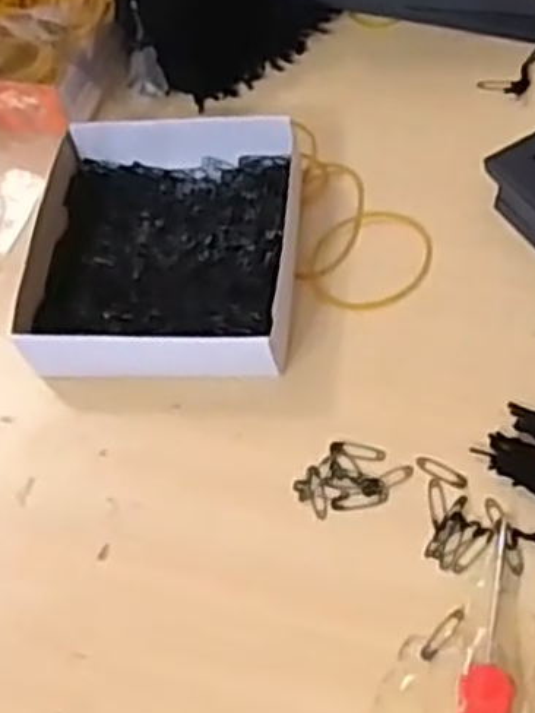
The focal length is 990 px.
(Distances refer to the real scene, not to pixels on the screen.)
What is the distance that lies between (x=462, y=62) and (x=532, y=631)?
255mm

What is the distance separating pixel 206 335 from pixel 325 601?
0.106 m

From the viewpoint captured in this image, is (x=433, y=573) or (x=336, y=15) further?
(x=336, y=15)

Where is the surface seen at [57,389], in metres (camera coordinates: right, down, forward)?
(-0.078, 0.012, 0.380)

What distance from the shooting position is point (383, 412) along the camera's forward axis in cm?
35.5

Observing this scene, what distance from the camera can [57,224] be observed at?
1.336ft

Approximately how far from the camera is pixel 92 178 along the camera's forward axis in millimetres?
419

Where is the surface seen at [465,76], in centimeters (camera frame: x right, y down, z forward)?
(8.9, -12.6, 43.2)

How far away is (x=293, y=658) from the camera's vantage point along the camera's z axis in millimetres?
318

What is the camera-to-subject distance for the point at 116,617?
33.6 cm

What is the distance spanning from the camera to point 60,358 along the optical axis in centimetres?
37.1

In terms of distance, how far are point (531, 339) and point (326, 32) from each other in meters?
0.188

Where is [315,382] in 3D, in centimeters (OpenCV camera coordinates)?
(1.8, 0.9, 36.6)

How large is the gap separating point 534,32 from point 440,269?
139 millimetres

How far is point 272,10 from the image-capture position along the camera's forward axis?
44.7cm

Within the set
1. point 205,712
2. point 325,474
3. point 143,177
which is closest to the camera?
point 205,712

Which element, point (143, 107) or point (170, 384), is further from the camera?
point (143, 107)

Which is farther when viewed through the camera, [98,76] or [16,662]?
[98,76]

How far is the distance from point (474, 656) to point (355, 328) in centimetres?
12.8

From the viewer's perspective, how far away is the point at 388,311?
14.82 inches

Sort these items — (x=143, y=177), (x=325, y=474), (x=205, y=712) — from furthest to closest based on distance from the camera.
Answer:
1. (x=143, y=177)
2. (x=325, y=474)
3. (x=205, y=712)

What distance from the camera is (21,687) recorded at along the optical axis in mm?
330
